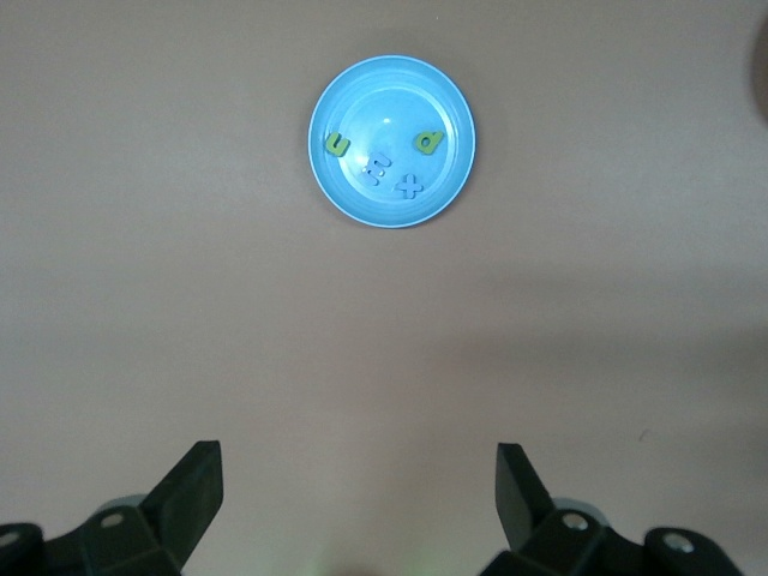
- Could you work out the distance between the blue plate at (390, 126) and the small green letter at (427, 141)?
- About 49 mm.
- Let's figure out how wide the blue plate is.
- About 198 mm.
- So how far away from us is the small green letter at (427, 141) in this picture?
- About 568 mm.
